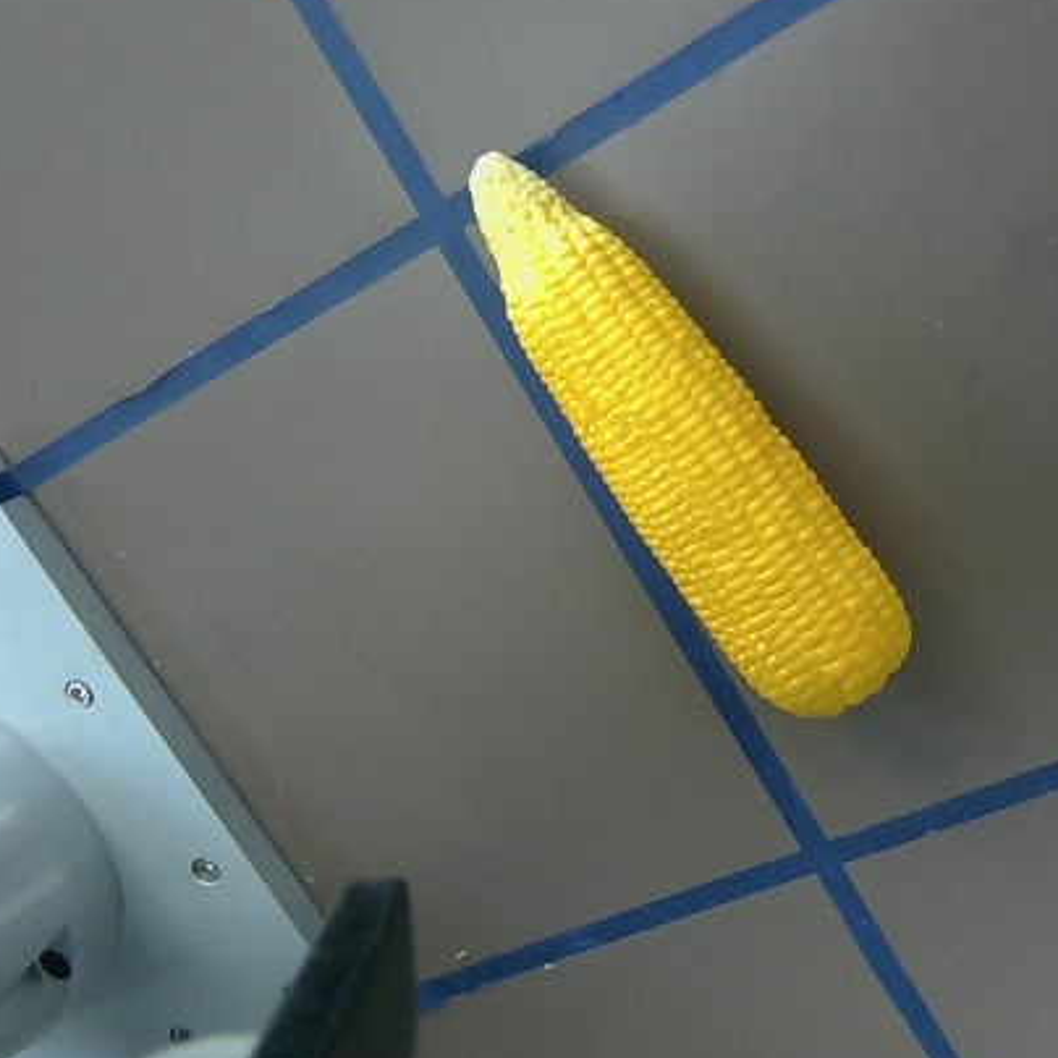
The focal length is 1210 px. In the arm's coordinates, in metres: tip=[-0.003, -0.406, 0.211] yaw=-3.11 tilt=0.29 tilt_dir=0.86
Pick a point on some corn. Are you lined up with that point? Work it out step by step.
Corn: pixel (802, 608)
Spot straight below the gripper: (860, 442)
Gap right in the image ~ -0.012 m
Gap up in the image ~ -0.035 m
Image right, in the arm's axes = (cos(yaw), sin(yaw)) = (cos(-3.11), sin(-3.11)) = (-1.000, -0.032)
Image up, in the arm's axes = (-sin(yaw), cos(yaw)) = (0.032, -1.000)
Move = gap right * image right + gap up * image up = -0.012 * (-1.000, -0.032) + (-0.035) * (0.032, -1.000) = (0.011, 0.035) m
Goal = tip + move = (-0.003, -0.406) + (0.011, 0.035) = (0.008, -0.371) m
Distance to move = sqrt(0.011**2 + 0.035**2) = 0.037 m
Lined up (within 0.02 m)? 0.037 >= 0.02, so no
